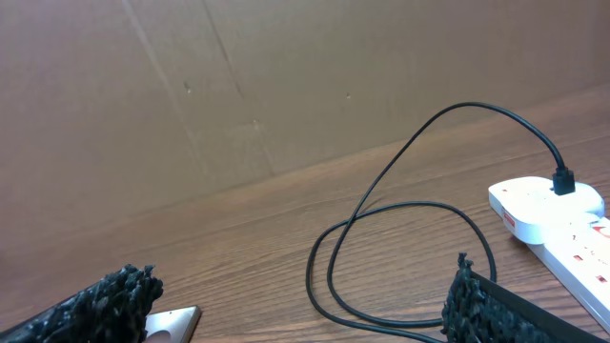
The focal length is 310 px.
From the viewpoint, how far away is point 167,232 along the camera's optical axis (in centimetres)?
59.5

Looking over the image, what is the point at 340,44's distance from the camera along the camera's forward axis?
54.6 centimetres

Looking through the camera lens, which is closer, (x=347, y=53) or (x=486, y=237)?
(x=486, y=237)

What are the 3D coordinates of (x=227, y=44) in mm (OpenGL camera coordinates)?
(-137, 230, -563)

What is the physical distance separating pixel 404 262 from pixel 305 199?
0.227 metres

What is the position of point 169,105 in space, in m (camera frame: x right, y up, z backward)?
(-0.269, 0.131, -0.623)

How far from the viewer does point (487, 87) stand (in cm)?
55.3

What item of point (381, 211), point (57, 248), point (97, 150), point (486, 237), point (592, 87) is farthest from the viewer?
point (57, 248)

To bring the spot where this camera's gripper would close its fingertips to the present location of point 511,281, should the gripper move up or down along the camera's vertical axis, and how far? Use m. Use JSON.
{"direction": "down", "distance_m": 0.065}

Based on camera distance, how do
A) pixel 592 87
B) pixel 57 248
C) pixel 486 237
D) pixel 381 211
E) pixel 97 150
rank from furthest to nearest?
1. pixel 57 248
2. pixel 97 150
3. pixel 592 87
4. pixel 381 211
5. pixel 486 237

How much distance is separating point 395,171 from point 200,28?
42.7cm

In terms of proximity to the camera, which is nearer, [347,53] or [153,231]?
[347,53]

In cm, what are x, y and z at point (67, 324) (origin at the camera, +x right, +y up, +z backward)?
(-4.8, -3.1, -6.2)

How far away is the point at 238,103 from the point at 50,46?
0.377 m

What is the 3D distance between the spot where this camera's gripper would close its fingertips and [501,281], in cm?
26.6

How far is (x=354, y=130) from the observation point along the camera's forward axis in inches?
24.00

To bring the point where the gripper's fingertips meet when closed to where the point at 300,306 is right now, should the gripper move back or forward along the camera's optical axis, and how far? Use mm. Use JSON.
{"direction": "forward", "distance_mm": 236}

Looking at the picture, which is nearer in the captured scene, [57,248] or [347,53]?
[347,53]

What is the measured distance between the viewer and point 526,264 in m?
0.284

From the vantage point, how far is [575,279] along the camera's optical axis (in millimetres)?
238

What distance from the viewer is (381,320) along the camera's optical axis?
11.12 inches

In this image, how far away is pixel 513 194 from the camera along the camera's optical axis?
335mm

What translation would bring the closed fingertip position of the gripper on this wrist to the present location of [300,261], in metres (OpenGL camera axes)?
(-0.002, -0.082, -0.300)

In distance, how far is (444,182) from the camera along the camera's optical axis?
43.7 centimetres

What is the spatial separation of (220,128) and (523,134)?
53.6 centimetres

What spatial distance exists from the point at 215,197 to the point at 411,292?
18.71 inches

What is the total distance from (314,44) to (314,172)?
0.238 meters
